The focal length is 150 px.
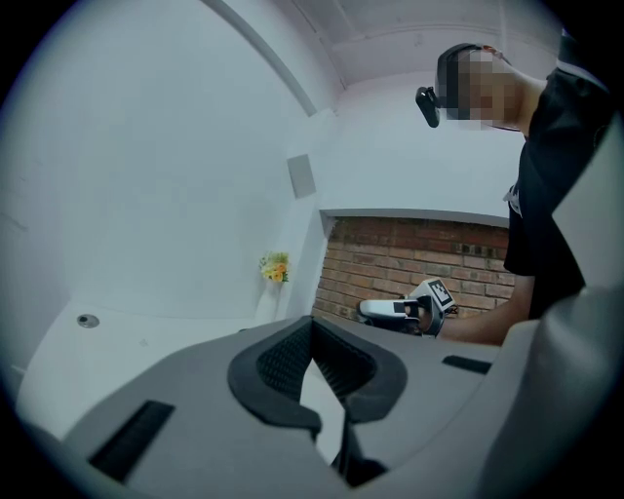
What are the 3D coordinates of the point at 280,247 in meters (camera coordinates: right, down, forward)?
(-0.166, -0.011, 0.766)

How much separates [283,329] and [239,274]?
0.610 meters

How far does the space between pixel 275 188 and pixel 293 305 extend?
23.47 inches

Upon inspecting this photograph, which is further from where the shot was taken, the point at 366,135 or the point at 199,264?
the point at 366,135

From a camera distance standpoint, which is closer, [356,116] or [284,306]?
[284,306]

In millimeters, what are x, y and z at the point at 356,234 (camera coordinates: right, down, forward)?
(246, -81, 789)

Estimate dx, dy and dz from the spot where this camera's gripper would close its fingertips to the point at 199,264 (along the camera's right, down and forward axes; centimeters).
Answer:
(-42.8, 0.5, 36.2)

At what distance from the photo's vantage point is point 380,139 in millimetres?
703

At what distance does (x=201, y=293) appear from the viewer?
1.591ft

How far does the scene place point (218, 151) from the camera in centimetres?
45.2

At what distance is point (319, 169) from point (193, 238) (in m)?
0.676

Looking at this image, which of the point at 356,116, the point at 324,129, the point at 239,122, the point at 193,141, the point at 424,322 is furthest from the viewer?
the point at 356,116

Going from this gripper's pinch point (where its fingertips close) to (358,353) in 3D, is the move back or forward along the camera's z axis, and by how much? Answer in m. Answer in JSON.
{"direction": "back", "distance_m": 0.045}

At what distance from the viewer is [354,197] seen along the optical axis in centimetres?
69.2

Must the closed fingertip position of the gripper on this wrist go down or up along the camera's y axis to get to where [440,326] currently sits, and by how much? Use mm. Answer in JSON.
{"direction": "down", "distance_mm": 77}

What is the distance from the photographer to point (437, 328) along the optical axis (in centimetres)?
18.2

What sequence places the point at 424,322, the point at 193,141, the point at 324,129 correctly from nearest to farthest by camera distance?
the point at 424,322
the point at 193,141
the point at 324,129

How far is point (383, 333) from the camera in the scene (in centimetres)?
7.8

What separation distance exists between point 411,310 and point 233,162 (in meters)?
0.741

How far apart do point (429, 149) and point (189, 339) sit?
139.8cm

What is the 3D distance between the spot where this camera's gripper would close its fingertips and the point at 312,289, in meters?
0.712

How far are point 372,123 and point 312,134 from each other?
467mm

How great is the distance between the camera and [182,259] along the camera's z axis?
16.50 inches

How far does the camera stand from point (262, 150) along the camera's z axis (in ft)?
1.999

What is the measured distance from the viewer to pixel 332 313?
72.7 centimetres

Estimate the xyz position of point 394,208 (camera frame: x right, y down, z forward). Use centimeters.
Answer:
(35.9, -17.9, 57.9)

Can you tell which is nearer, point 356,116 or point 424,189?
point 424,189
